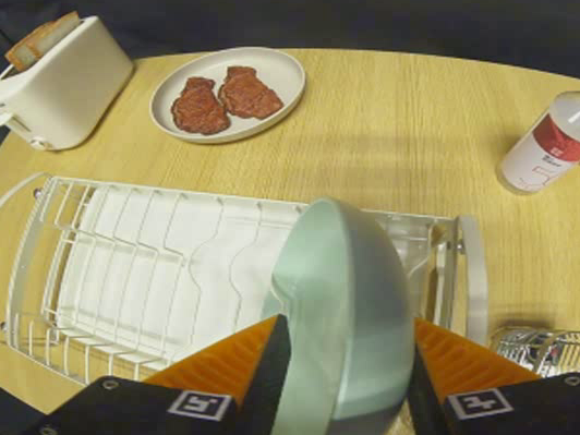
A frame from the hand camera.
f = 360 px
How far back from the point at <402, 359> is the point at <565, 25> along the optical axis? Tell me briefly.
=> I'd say 0.235 m.
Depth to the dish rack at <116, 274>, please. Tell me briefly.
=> Close to 0.364 m.
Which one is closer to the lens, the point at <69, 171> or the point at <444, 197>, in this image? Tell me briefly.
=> It's the point at <444, 197>.
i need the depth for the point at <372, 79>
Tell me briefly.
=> About 0.415 m from the camera.
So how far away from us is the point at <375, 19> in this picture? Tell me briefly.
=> Depth: 0.452 m.
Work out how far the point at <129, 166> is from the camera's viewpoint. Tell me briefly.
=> That's 0.427 m.
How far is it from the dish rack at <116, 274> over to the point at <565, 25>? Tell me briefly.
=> The distance is about 0.721 m.
